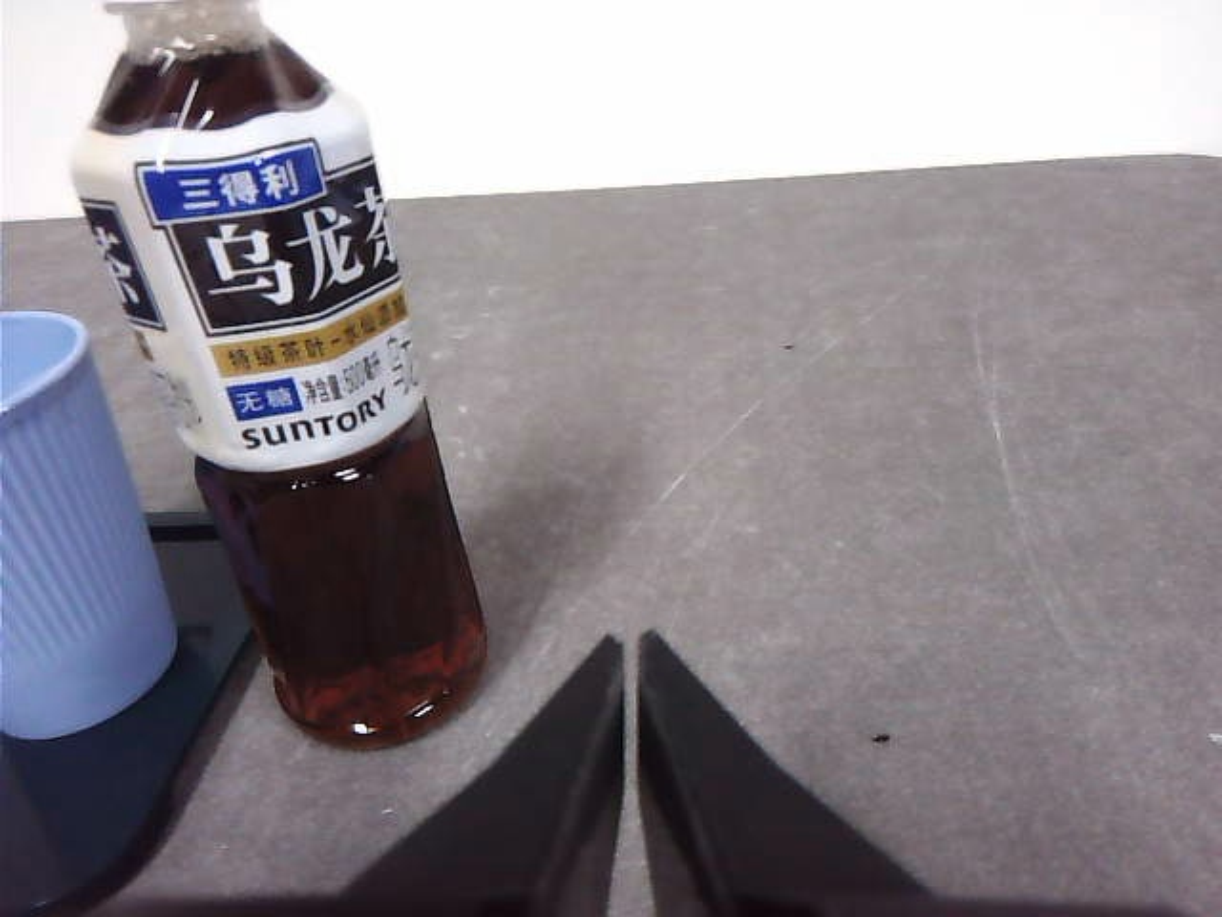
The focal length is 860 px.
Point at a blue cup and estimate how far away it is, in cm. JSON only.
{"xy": [86, 621], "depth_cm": 24.6}
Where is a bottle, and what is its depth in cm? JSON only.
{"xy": [226, 176], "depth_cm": 16.1}
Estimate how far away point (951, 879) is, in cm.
20.9
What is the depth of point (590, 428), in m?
0.39
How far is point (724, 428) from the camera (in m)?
0.39
